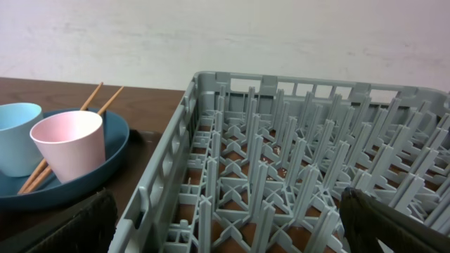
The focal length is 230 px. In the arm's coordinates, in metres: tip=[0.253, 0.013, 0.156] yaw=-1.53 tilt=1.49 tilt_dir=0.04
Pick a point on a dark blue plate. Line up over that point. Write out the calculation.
Dark blue plate: at (53, 193)
Where the gripper would land: below the image
Error right in the image ≈ -0.184 m
Error up in the image ≈ 0.113 m
Image right, in the arm's axes = (cos(yaw), sin(yaw)) = (cos(-1.53), sin(-1.53)) = (0.041, -0.999)
Image up, in the arm's axes = (-sin(yaw), cos(yaw)) = (0.999, 0.041)
Move = error right × image right + error up × image up = -0.184 × (0.041, -0.999) + 0.113 × (0.999, 0.041) = (0.105, 0.188) m
Goal = tip + move = (0.253, 0.013) + (0.105, 0.188) = (0.358, 0.201) m
Distance to move = √(0.105² + 0.188²) = 0.215 m
Lined up already (within 0.02 m)? 0.215 ≥ 0.02, so no
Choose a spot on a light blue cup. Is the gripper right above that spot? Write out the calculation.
Light blue cup: at (21, 114)
Where the gripper would land: below the image
Error right in the image ≈ -0.280 m
Error up in the image ≈ 0.212 m
Image right, in the arm's axes = (cos(yaw), sin(yaw)) = (cos(-1.53), sin(-1.53)) = (0.041, -0.999)
Image up, in the arm's axes = (-sin(yaw), cos(yaw)) = (0.999, 0.041)
Move = error right × image right + error up × image up = -0.280 × (0.041, -0.999) + 0.212 × (0.999, 0.041) = (0.200, 0.288) m
Goal = tip + move = (0.253, 0.013) + (0.200, 0.288) = (0.453, 0.301) m
Distance to move = √(0.200² + 0.288²) = 0.351 m
Lined up (within 0.02 m)? 0.351 ≥ 0.02, so no
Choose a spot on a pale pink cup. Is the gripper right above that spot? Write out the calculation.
Pale pink cup: at (66, 134)
Where the gripper would land: below the image
Error right in the image ≈ -0.208 m
Error up in the image ≈ 0.190 m
Image right, in the arm's axes = (cos(yaw), sin(yaw)) = (cos(-1.53), sin(-1.53)) = (0.041, -0.999)
Image up, in the arm's axes = (-sin(yaw), cos(yaw)) = (0.999, 0.041)
Move = error right × image right + error up × image up = -0.208 × (0.041, -0.999) + 0.190 × (0.999, 0.041) = (0.181, 0.216) m
Goal = tip + move = (0.253, 0.013) + (0.181, 0.216) = (0.434, 0.229) m
Distance to move = √(0.181² + 0.216²) = 0.282 m
Lined up (within 0.02 m)? 0.282 ≥ 0.02, so no
